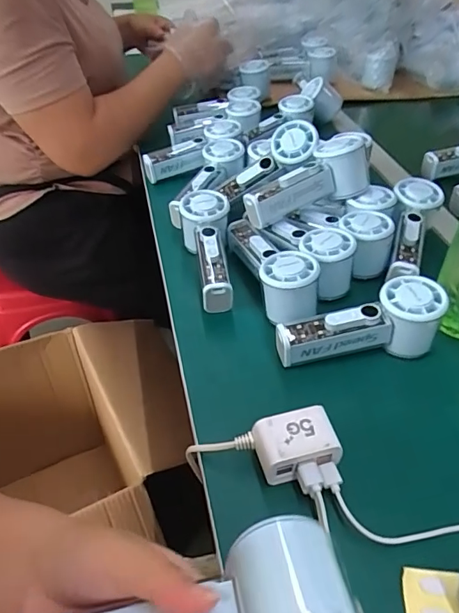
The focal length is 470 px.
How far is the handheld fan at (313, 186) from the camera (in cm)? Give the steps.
Opposite edges: (243, 202), (369, 157)
Actual span ≈ 15.3 cm
Apparent span = √((369 - 243)² + (202 - 157)²) = 134 px
Depth = focal length · actual span / apparent span = 470 · 15.3 / 134 = 53.7 cm
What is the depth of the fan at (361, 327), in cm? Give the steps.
Opposite edges: (275, 326), (445, 315)
Actual span ≈ 16.0 cm
Apparent span = √((445 - 275)² + (326 - 315)²) = 170 px
Depth = focal length · actual span / apparent span = 470 · 16.0 / 170 = 44.2 cm
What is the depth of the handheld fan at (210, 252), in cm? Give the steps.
Opposite edges: (203, 189), (209, 313)
Actual span ≈ 14.0 cm
Apparent span = √((209 - 203)² + (313 - 189)²) = 124 px
Depth = focal length · actual span / apparent span = 470 · 14.0 / 124 = 53.1 cm
